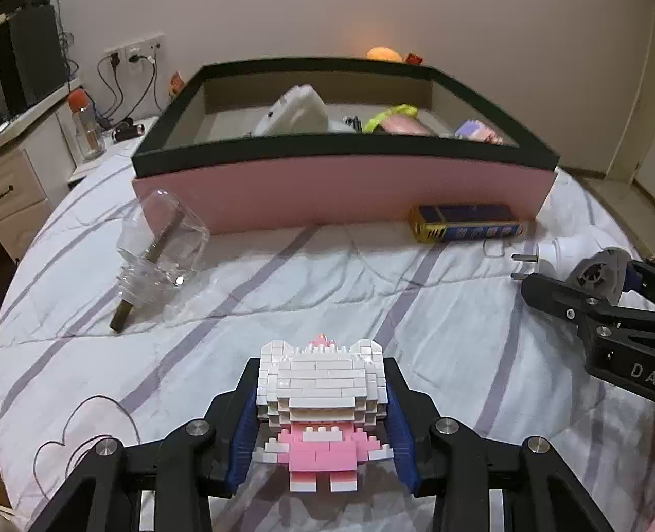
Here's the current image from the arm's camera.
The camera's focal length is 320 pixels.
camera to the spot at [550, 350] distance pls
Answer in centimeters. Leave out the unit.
13.1
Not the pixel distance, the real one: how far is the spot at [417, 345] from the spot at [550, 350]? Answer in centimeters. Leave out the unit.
7.7
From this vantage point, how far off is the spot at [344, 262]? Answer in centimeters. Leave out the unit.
16.6
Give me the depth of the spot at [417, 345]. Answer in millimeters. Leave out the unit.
134
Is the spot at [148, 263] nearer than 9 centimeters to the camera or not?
no
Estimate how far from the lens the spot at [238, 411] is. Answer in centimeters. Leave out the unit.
7.7
